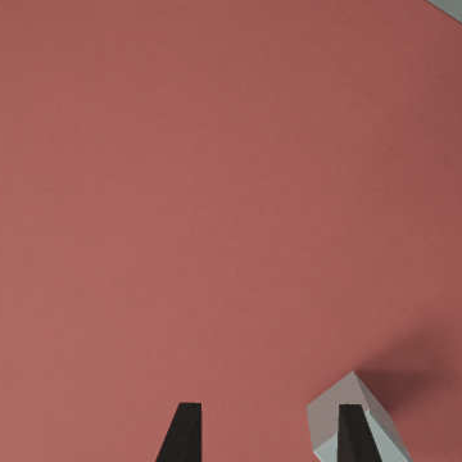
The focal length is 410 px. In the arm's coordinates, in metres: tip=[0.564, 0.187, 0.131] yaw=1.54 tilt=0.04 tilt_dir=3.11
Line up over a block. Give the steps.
Block: at (329, 420)
Where the gripper would land: (271, 326)
Offset right in the image ≈ 0.028 m
Offset up in the image ≈ -0.037 m
Image right, in the arm's axes = (cos(yaw), sin(yaw)) = (cos(1.54), sin(1.54)) = (0.031, 1.000)
Image up, in the arm's axes = (-sin(yaw), cos(yaw)) = (-1.000, 0.031)
Move = offset right · image right + offset up · image up = 0.028 · (0.031, 1.000) + (-0.037) · (-1.000, 0.031) = (0.038, 0.027) m
New position = tip + move = (0.564, 0.187) + (0.038, 0.027) = (0.602, 0.214) m
Distance to move = √(0.038² + 0.027²) = 0.047 m
Lined up before moving (within 0.02 m)? 0.047 ≥ 0.02, so no
